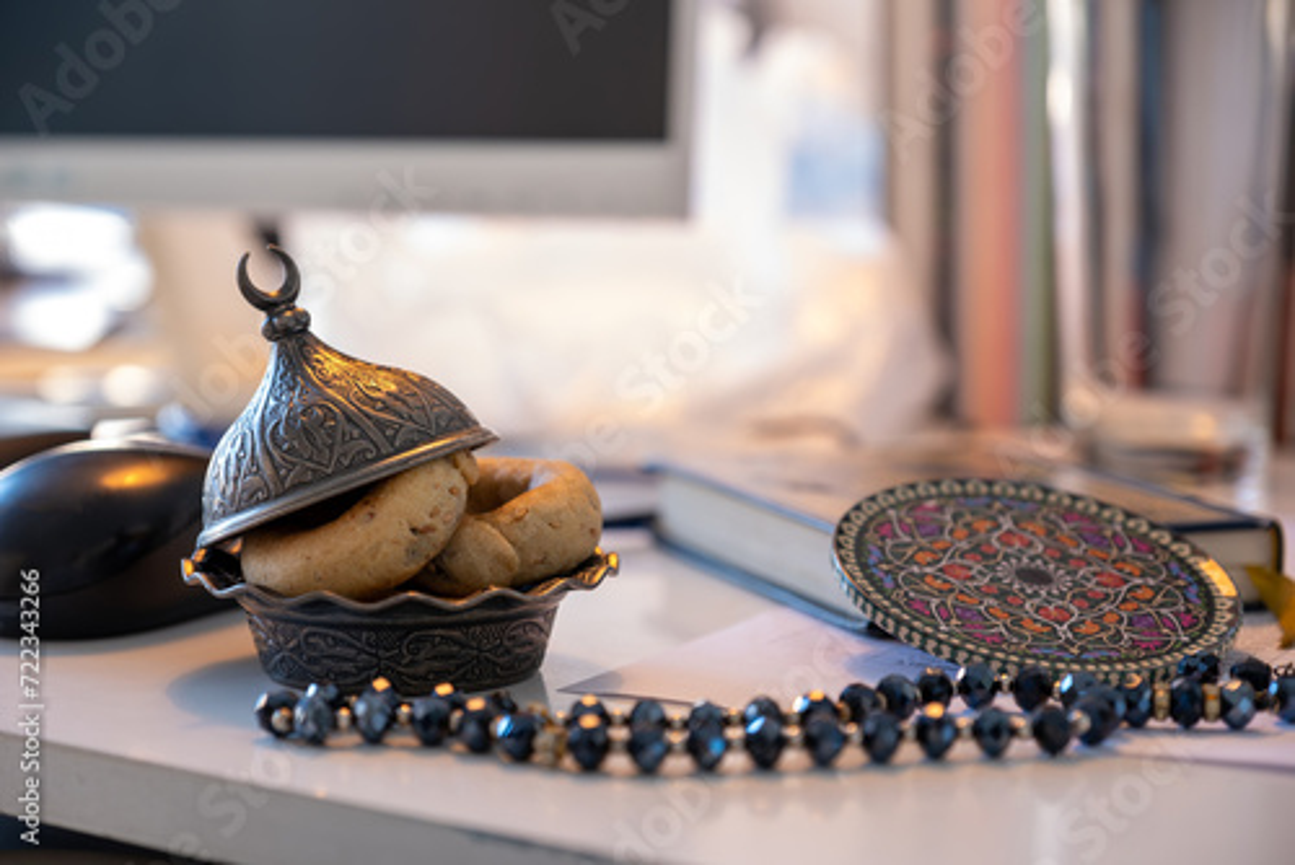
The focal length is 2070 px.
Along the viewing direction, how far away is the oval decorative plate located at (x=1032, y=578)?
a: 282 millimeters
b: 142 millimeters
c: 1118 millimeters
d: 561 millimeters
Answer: d
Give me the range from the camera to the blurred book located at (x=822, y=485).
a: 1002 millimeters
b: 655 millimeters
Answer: b
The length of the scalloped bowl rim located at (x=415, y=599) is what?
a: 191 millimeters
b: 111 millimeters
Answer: b
